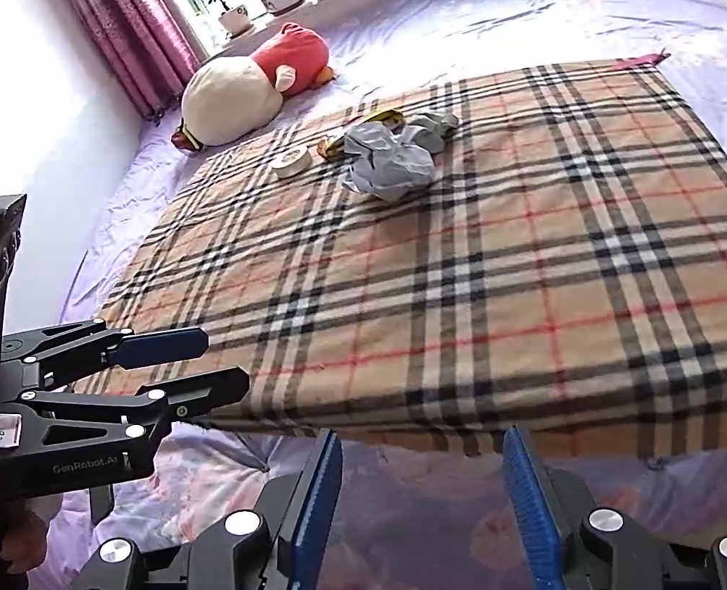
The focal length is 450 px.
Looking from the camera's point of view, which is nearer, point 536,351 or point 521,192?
point 536,351

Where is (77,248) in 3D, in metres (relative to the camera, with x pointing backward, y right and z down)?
(-1.184, -0.902, -0.157)

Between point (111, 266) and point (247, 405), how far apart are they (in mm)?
990

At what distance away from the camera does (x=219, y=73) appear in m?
1.131

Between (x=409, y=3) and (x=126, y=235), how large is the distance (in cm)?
133.3

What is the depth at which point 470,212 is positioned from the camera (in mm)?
276

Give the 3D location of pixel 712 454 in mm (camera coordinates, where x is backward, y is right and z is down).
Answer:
(-316, 336, 154)

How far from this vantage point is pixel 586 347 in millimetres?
182

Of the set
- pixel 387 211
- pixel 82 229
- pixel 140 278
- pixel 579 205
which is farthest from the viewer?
pixel 82 229

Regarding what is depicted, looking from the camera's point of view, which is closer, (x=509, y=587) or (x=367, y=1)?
(x=509, y=587)

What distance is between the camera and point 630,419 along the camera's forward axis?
161mm

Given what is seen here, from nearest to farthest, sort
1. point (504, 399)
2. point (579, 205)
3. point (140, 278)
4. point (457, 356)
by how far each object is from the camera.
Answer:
point (504, 399), point (457, 356), point (579, 205), point (140, 278)

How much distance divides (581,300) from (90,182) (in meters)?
1.583

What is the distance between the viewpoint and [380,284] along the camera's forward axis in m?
0.266

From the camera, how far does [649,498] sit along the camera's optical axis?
0.336 metres

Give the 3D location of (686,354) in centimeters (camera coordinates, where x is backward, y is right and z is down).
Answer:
(-15.5, 13.9, 2.4)

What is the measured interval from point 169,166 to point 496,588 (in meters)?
1.461

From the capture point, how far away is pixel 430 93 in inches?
17.47

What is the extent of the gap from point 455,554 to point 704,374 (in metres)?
0.329

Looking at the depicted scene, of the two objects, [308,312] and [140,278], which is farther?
[140,278]

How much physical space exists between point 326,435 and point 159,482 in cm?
57.2

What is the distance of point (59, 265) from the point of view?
1.101 meters

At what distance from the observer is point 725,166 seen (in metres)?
0.214
